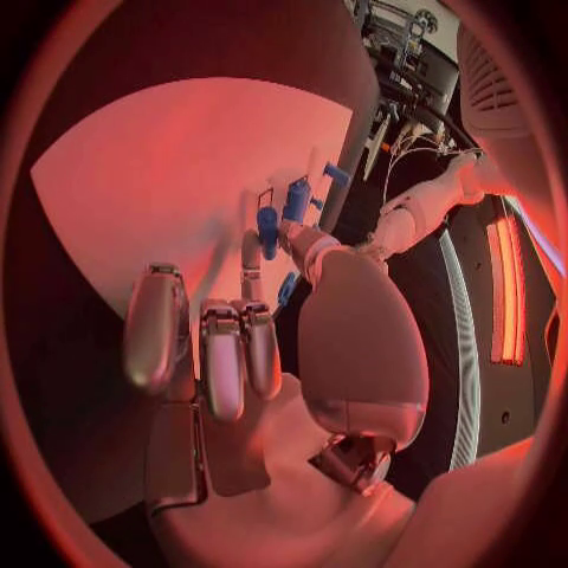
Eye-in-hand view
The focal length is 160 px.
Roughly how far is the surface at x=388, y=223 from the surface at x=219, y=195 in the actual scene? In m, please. 0.409
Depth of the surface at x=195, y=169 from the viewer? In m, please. 0.073
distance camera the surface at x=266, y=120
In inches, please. 3.7
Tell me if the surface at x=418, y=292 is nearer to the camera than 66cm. No
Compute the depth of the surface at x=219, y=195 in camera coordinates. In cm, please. 9.9
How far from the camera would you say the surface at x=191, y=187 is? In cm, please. 7.7
